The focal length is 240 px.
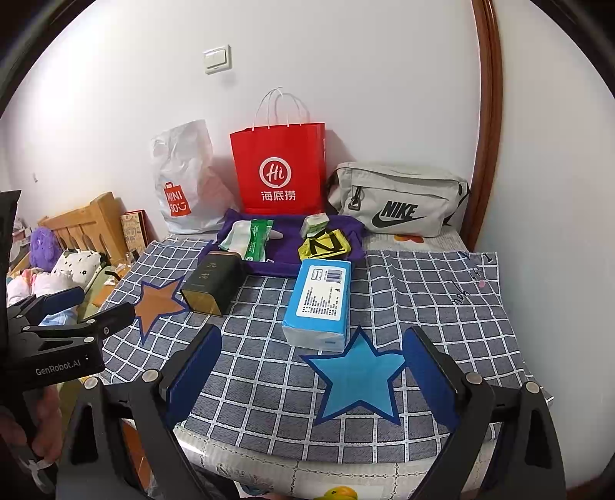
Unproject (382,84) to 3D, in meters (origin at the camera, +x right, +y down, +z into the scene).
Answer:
(0.194, -0.487, 0.498)

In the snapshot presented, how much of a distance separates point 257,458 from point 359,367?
0.19 m

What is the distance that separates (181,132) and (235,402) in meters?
0.58

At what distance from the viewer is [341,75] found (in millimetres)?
498

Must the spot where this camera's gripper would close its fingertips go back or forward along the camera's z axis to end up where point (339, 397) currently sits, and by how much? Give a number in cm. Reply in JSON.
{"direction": "forward", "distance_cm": 15.3}

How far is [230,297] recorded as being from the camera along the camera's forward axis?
0.43 meters

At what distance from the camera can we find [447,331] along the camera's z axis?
0.35 meters

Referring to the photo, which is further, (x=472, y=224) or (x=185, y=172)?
(x=472, y=224)

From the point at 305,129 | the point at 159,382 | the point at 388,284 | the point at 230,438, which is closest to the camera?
the point at 159,382

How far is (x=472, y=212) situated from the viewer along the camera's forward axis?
0.65 m

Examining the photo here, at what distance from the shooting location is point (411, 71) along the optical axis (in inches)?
18.00

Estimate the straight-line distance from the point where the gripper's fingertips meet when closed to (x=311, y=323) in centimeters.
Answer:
20.3

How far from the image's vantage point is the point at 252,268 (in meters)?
0.48

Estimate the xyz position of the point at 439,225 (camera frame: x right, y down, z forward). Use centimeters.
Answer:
(35.1, -9.8, 58.1)

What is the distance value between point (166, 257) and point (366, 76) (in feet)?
2.44

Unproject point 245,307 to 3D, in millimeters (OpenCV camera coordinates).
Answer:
(-124, 86, 424)

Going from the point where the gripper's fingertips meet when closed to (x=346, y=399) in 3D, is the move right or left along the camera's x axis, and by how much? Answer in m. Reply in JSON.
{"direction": "right", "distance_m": 0.044}

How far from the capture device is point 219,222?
0.63 meters

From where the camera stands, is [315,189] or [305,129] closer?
[305,129]

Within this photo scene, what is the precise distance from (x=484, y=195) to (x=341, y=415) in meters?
0.73

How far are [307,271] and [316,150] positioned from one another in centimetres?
31.0

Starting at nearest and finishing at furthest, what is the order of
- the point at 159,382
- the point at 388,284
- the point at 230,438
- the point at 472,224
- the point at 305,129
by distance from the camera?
the point at 159,382 → the point at 230,438 → the point at 388,284 → the point at 305,129 → the point at 472,224

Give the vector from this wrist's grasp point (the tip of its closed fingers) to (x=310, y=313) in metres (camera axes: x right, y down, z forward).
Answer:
(-0.004, 0.039, 0.210)

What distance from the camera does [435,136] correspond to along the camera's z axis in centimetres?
56.1

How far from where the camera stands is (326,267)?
1.371ft

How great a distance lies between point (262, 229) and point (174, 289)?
0.25 metres

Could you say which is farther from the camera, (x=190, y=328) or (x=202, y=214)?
(x=202, y=214)
